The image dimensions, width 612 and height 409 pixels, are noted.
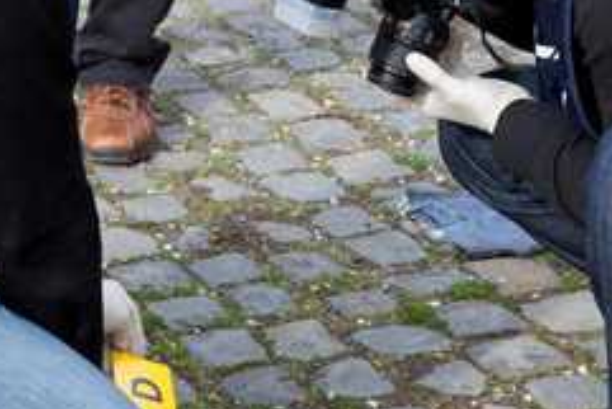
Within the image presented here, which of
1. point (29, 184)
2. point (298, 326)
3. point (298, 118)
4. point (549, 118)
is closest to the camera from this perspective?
point (29, 184)

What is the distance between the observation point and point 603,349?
410 cm

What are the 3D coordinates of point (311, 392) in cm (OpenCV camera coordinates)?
(1, 32, 392)

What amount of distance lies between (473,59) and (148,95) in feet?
2.65

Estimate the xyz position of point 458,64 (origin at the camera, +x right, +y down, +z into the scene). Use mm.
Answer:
(256, -235, 3861)

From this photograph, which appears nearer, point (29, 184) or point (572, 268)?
point (29, 184)

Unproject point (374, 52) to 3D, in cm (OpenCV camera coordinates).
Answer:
(11, -25, 379)

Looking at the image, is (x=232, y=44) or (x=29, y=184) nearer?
(x=29, y=184)

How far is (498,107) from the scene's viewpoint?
3.68 m

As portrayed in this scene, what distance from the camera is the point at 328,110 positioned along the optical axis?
5.11 m

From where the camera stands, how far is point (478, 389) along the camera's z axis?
3956 millimetres

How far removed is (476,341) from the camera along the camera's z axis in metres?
4.13

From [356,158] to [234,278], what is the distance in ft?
2.12

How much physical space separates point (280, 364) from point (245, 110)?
1188 mm

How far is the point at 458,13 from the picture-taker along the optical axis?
3.80 metres

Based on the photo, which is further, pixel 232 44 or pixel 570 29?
pixel 232 44

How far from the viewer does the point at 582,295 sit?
431 cm

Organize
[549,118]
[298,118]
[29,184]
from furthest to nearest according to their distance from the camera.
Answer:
[298,118]
[549,118]
[29,184]

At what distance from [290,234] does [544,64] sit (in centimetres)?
115

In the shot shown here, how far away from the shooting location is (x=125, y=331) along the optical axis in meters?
3.50

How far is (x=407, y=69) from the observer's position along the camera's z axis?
12.4 feet

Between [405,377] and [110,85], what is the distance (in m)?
1.14

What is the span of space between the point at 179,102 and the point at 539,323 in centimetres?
124
